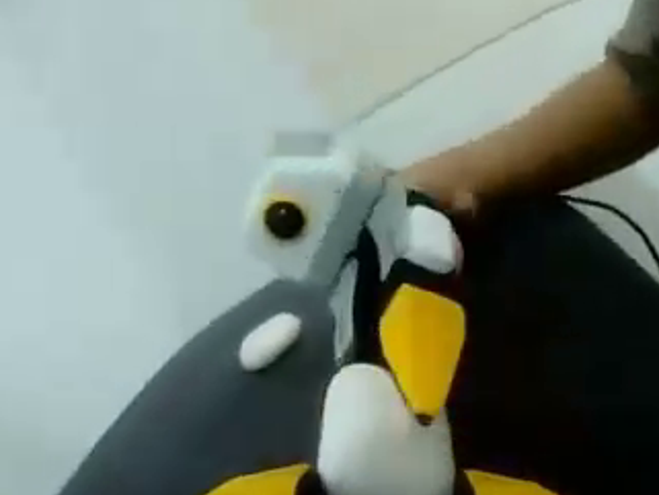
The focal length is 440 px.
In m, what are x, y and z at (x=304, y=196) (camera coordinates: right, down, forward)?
(-0.013, -0.027, 0.230)

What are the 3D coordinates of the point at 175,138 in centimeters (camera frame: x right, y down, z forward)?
(-29.2, -20.4, 76.7)

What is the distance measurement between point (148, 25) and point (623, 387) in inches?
34.48

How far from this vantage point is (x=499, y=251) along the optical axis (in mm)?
272

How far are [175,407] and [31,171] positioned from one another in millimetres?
615

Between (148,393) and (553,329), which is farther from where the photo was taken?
(148,393)

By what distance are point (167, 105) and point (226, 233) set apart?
0.270 metres

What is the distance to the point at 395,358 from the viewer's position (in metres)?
0.135

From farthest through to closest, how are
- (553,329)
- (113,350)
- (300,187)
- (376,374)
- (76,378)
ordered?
(113,350), (76,378), (300,187), (553,329), (376,374)

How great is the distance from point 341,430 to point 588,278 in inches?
5.65

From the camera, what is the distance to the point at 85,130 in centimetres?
79.5

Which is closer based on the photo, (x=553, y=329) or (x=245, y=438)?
(x=553, y=329)

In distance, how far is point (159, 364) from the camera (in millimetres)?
783

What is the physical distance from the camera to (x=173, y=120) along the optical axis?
75.7cm

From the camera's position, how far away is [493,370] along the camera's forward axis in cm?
17.3

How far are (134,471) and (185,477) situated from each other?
0.126m

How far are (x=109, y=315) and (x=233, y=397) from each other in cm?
52.3

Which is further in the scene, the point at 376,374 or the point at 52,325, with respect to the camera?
the point at 52,325

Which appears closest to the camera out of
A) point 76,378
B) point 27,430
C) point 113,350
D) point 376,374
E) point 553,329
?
point 376,374

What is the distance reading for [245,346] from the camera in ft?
1.246

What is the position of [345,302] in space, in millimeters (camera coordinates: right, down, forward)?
(9, 30, 231)

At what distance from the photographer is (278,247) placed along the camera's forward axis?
0.795 ft

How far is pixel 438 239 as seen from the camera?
0.173 m
